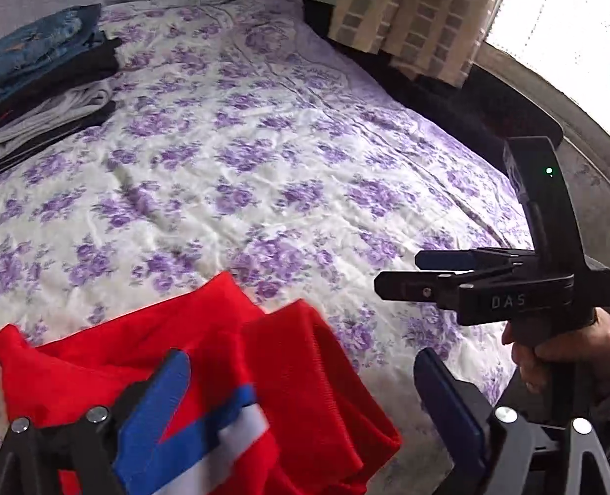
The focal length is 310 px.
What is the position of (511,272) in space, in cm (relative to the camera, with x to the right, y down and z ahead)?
(11.5, 1.2, 14.1)

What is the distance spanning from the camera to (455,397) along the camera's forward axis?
0.077 m

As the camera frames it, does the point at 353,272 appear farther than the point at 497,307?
Yes

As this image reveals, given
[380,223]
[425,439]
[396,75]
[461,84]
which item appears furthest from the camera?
[396,75]

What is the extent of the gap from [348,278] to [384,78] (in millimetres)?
611

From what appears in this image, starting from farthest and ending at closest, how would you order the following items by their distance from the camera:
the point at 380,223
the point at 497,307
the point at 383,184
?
the point at 383,184 > the point at 380,223 > the point at 497,307

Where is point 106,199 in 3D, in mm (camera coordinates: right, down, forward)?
(-207, -55, 268)

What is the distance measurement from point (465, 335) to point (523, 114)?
0.591 meters

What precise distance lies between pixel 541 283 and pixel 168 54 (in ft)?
2.234

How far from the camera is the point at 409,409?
0.196 metres

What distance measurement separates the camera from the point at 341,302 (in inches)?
9.82

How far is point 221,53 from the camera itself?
21.59 inches

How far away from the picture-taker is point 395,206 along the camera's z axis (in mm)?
347

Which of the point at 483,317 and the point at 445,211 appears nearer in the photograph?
the point at 483,317

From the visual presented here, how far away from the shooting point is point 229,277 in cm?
22.1

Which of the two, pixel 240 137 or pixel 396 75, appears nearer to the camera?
pixel 240 137

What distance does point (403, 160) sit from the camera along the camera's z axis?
1.432ft

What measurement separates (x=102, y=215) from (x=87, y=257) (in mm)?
53

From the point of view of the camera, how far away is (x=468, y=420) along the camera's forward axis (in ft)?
0.219

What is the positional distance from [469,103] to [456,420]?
733mm

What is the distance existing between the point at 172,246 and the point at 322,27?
0.679m

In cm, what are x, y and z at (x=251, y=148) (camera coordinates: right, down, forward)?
(-6.7, -12.7, 37.2)

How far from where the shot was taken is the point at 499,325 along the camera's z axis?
0.873ft
